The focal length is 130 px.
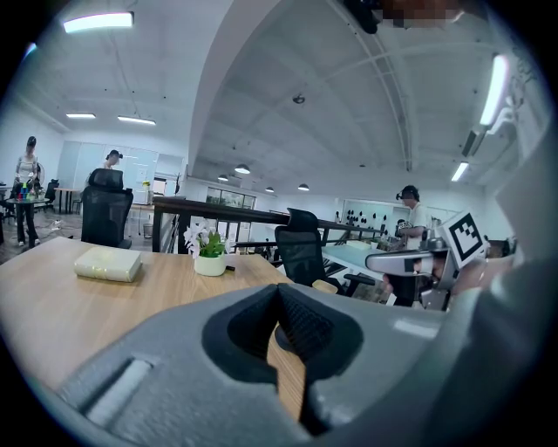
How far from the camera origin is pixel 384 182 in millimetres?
3978

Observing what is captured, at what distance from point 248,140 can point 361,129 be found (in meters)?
3.303

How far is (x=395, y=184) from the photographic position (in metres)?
3.736

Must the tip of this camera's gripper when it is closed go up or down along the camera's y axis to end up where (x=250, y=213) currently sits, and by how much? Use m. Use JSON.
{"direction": "up", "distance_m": 0.100}

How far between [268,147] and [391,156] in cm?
414.3

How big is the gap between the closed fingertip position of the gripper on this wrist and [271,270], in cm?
55.2

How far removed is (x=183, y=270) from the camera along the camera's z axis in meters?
0.435

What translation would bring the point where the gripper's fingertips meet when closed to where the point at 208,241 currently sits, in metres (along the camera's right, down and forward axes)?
(-0.279, 0.028, 0.368)

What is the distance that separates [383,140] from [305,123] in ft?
7.205

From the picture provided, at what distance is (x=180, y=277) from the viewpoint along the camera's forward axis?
38.6cm

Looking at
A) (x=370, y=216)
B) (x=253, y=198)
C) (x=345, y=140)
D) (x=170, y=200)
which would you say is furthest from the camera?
(x=253, y=198)

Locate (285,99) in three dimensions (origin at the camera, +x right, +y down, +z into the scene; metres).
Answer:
(0.163, -2.569, 2.205)

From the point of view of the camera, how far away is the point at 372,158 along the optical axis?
11.907 ft

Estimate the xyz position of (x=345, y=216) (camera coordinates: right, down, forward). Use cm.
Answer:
(319.2, -22.1, 577.8)

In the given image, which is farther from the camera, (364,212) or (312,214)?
(364,212)

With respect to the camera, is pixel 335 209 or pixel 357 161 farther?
pixel 335 209

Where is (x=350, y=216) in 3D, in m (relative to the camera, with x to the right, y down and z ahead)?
(3.394, -0.180, 5.723)

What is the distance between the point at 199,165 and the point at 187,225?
570.3 centimetres

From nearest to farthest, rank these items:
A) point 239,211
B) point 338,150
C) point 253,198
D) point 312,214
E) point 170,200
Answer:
point 170,200 → point 239,211 → point 312,214 → point 338,150 → point 253,198

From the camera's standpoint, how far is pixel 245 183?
6321 mm

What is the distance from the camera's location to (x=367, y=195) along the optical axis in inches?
179.03

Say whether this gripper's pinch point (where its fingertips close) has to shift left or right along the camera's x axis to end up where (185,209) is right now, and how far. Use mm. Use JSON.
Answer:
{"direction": "left", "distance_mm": 487}

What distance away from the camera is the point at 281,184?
6346 mm

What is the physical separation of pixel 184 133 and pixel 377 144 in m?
5.404

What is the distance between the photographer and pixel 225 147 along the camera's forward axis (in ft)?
13.604

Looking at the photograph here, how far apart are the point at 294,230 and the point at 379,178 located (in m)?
5.129

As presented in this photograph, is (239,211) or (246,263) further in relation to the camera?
(239,211)
